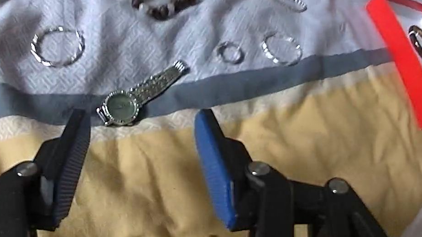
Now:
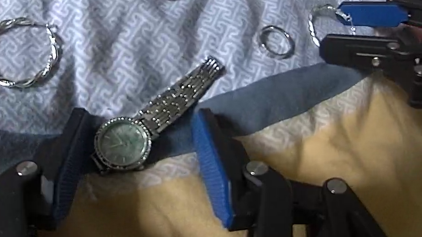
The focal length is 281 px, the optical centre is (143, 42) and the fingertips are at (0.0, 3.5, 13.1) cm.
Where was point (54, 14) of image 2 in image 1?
[82, 24]
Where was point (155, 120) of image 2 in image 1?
[140, 96]
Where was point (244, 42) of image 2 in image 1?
[206, 52]
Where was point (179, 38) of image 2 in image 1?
[161, 46]
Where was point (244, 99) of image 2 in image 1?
[202, 86]
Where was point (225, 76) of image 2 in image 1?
[190, 73]
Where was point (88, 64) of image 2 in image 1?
[102, 56]
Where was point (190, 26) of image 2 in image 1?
[170, 39]
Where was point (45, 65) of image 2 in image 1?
[74, 54]
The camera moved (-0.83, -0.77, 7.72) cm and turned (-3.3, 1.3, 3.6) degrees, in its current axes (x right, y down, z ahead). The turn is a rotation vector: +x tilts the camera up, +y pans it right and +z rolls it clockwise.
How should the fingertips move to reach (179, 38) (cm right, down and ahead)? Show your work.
Same point in image 1: (161, 46)
Lens distortion: small
Corrected for the turn = (161, 46) rotated by (3.3, -1.3, -3.6) degrees = (154, 29)
Parallax in x = 154 - 179 = -25 px
Pixels from centre = 154 - 143 = 11 px
Depth = (focal length × move right - pixels from centre × move ahead) / parallax = (281 × (-0.83) - 11 × 7.72) / (-25) = (-233.23 - 84.92) / (-25) = -318.15 / (-25) = 12.7 cm
Right of the camera = (x - centre x) × depth / focal length = (179 - 143) × 12.7 / 281 = 1.6 cm
Down from the camera = (y - centre y) × depth / focal length = (38 - 42) × 12.7 / 281 = -0.2 cm
Offset = (right, down, depth) - fingertips = (1.6, -0.2, 12.7) - (0.0, 3.5, 13.1) = (1.6, -3.7, -0.4) cm
Between the fingers? no
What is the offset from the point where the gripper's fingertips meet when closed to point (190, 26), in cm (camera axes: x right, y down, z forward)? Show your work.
Same point in image 1: (170, 39)
Lens distortion: small
Corrected for the turn = (170, 39) rotated by (3.3, -1.3, -3.6) degrees = (163, 21)
Parallax in x = 163 - 190 = -27 px
Pixels from centre = 163 - 143 = 20 px
Depth = (focal length × move right - pixels from centre × move ahead) / parallax = (281 × (-0.83) - 20 × 7.72) / (-27) = (-233.23 - 154.4) / (-27) = -387.63 / (-27) = 14.4 cm
Right of the camera = (x - centre x) × depth / focal length = (190 - 143) × 14.4 / 281 = 2.4 cm
Down from the camera = (y - centre y) × depth / focal length = (26 - 42) × 14.4 / 281 = -0.8 cm
Offset = (right, down, depth) - fingertips = (2.4, -0.8, 14.4) - (0.0, 3.5, 13.1) = (2.4, -4.3, 1.3) cm
Between the fingers? no
